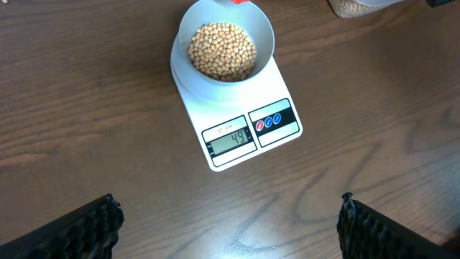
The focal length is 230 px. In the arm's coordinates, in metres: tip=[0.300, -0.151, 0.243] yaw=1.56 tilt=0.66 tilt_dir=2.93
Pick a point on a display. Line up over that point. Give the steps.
Display: pixel (235, 139)
Going straight down, the gripper lands at: (205, 185)
Error right in the picture ≈ 0.039 m
Error up in the picture ≈ 0.065 m
Picture right, in the arm's axes = (cos(yaw), sin(yaw)) = (cos(1.56), sin(1.56)) = (0.011, 1.000)
Picture up, in the arm's axes = (-sin(yaw), cos(yaw)) = (-1.000, 0.011)
Move = error right × picture right + error up × picture up = 0.039 × (0.011, 1.000) + 0.065 × (-1.000, 0.011) = (-0.065, 0.040) m
New position = tip + move = (0.300, -0.151) + (-0.065, 0.040) = (0.235, -0.111) m
Distance to move = √((-0.065)² + 0.040²) = 0.076 m
Lined up already (within 0.02 m)? 0.076 ≥ 0.02, so no
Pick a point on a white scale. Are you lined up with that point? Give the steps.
White scale: pixel (243, 115)
Going straight down, the gripper lands at: (205, 185)
Error right in the picture ≈ 0.050 m
Error up in the picture ≈ 0.100 m
Picture right, in the arm's axes = (cos(yaw), sin(yaw)) = (cos(1.56), sin(1.56)) = (0.011, 1.000)
Picture up, in the arm's axes = (-sin(yaw), cos(yaw)) = (-1.000, 0.011)
Move = error right × picture right + error up × picture up = 0.050 × (0.011, 1.000) + 0.100 × (-1.000, 0.011) = (-0.099, 0.051) m
New position = tip + move = (0.300, -0.151) + (-0.099, 0.051) = (0.201, -0.100) m
Distance to move = √((-0.099)² + 0.051²) = 0.111 m
Lined up (within 0.02 m)? 0.111 ≥ 0.02, so no
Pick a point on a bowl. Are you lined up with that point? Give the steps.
Bowl: pixel (216, 11)
Going straight down, the gripper lands at: (205, 185)
Error right in the picture ≈ 0.005 m
Error up in the picture ≈ 0.231 m
Picture right, in the arm's axes = (cos(yaw), sin(yaw)) = (cos(1.56), sin(1.56)) = (0.011, 1.000)
Picture up, in the arm's axes = (-sin(yaw), cos(yaw)) = (-1.000, 0.011)
Move = error right × picture right + error up × picture up = 0.005 × (0.011, 1.000) + 0.231 × (-1.000, 0.011) = (-0.231, 0.008) m
New position = tip + move = (0.300, -0.151) + (-0.231, 0.008) = (0.069, -0.143) m
Distance to move = √((-0.231)² + 0.008²) = 0.231 m
Lined up (within 0.02 m)? 0.231 ≥ 0.02, so no
